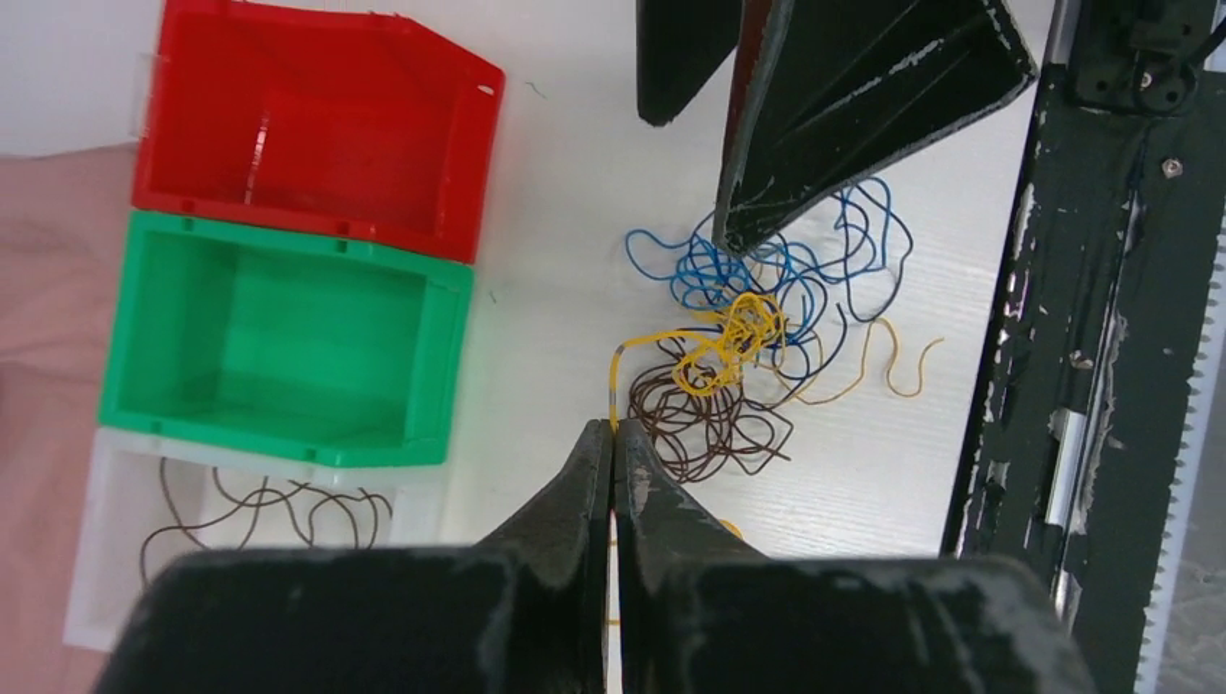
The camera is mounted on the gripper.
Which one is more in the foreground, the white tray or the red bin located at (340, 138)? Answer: The white tray is closer to the camera.
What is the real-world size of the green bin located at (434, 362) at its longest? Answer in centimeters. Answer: 18.4 cm.
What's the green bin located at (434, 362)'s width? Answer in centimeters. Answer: Just about 11.9 cm.
